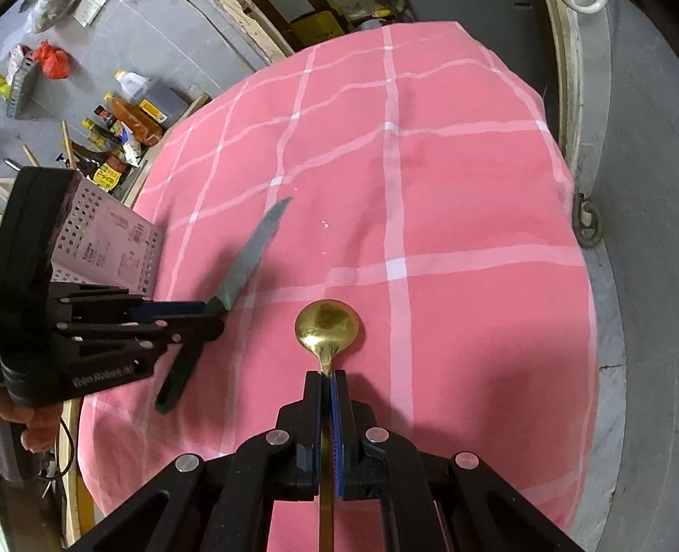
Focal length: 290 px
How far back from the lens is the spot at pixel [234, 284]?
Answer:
Estimated at 19.2 centimeters.
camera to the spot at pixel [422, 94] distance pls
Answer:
Around 19.0 centimeters.
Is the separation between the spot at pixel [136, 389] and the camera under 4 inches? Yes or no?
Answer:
No.
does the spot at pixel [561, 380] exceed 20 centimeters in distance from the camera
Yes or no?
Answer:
No.
